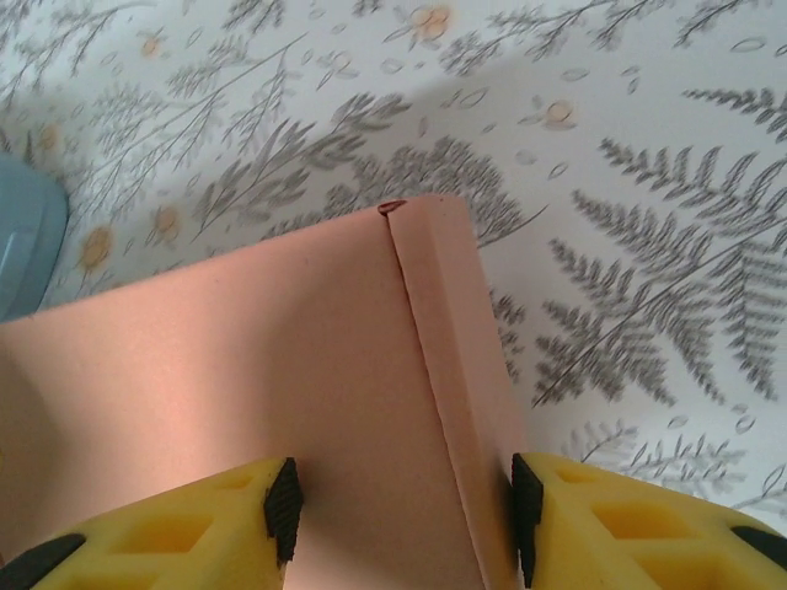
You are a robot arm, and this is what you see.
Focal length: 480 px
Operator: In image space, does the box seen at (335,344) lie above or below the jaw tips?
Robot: In the image, the box seen at (335,344) is above the jaw tips.
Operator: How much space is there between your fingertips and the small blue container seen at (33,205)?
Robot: The small blue container seen at (33,205) is located 23.1 centimeters from the end effector's fingertips.
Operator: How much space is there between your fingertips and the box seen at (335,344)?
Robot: The box seen at (335,344) is located 2.9 centimeters from the end effector's fingertips.
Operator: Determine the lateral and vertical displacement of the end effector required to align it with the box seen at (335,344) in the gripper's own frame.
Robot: To line the gripper up with the box seen at (335,344) in its own frame, it should move 1.3 centimeters to the left and 2.5 centimeters up.
